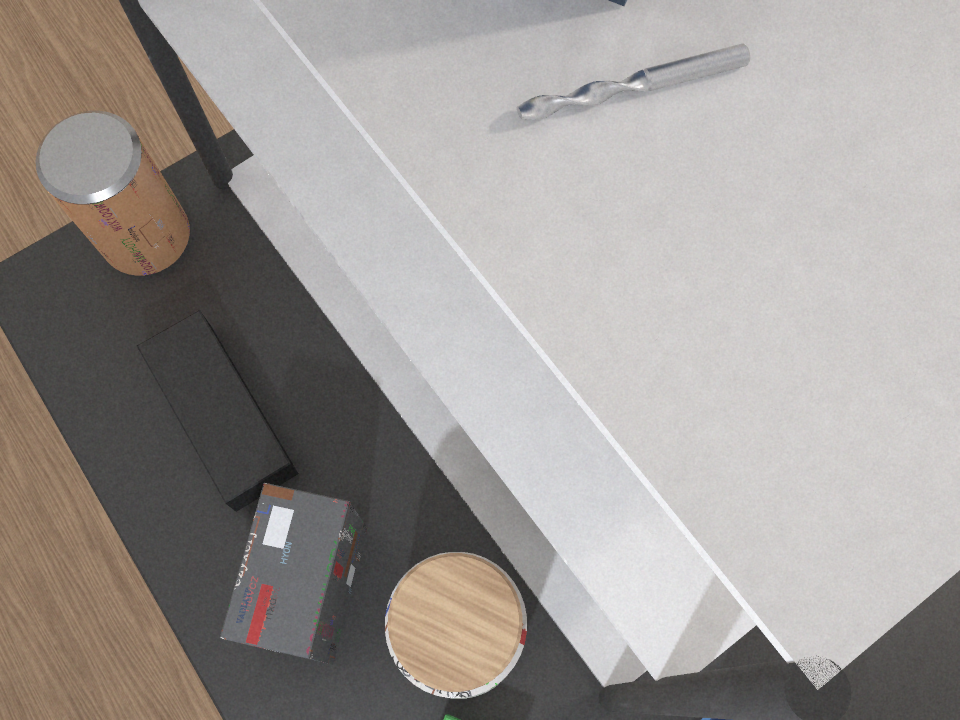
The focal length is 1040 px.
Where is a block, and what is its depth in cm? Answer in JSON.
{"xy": [216, 410], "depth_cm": 68.8}
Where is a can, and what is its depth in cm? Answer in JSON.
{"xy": [113, 192], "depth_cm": 64.3}
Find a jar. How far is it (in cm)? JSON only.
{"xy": [456, 625], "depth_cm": 56.5}
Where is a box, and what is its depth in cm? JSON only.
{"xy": [296, 574], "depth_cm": 58.8}
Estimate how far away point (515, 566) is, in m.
0.682
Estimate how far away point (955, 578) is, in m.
0.685
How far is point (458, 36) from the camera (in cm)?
31.2
